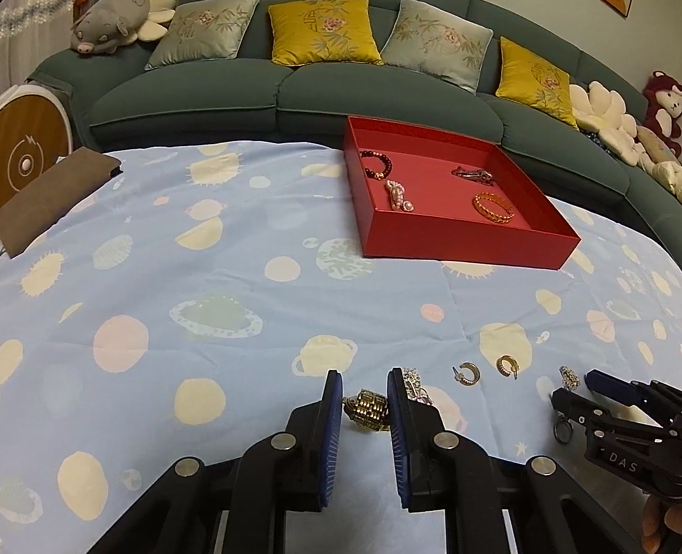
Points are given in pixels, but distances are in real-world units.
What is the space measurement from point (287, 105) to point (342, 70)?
0.261 meters

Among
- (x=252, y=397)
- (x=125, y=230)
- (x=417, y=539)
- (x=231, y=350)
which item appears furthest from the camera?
(x=125, y=230)

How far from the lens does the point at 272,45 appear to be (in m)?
1.036

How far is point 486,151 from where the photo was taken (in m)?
0.444

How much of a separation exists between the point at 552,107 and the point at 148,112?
154.3 centimetres

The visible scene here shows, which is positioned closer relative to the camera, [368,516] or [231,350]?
[368,516]

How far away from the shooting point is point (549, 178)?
91.4 cm

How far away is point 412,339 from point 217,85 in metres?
0.945

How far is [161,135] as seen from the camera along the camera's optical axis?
0.853 meters

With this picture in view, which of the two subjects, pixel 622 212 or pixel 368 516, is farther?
pixel 622 212

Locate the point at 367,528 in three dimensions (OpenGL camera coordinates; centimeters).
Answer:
(1.2, -13.5, -13.3)

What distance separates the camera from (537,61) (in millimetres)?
1007

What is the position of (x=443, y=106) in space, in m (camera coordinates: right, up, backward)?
(0.299, 0.526, -0.836)

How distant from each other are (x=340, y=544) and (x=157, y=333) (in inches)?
7.20

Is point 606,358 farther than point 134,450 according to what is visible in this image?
Yes

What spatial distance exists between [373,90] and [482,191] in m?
0.613

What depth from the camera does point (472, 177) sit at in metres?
0.422

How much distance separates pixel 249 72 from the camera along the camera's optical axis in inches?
32.84

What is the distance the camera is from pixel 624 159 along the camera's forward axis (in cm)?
97.8

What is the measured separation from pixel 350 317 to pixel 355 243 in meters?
0.084

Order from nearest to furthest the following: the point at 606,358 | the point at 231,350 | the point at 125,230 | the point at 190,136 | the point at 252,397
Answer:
the point at 252,397 → the point at 231,350 → the point at 606,358 → the point at 125,230 → the point at 190,136

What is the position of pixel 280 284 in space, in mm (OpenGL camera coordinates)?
(-47, -5, -248)

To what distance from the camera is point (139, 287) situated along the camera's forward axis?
22.6 centimetres
